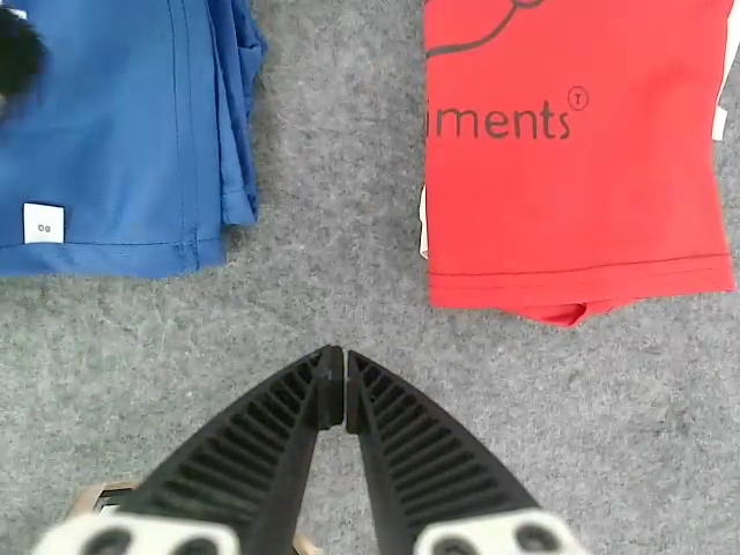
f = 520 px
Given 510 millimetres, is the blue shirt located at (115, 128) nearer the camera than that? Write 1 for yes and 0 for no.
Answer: 1
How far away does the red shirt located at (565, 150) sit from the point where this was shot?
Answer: Its depth is about 243 millimetres.
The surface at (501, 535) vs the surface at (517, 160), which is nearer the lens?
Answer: Pretty sure it's the surface at (501, 535).
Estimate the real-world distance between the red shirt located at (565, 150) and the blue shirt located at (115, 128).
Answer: Close to 199 millimetres.
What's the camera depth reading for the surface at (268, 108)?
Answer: About 251 millimetres from the camera.
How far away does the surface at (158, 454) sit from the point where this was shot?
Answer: The surface at (158, 454) sits about 261 millimetres away.
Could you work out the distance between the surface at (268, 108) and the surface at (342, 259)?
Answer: Looks like 81 millimetres.
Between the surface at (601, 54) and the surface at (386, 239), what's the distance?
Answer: Estimated: 133 millimetres.
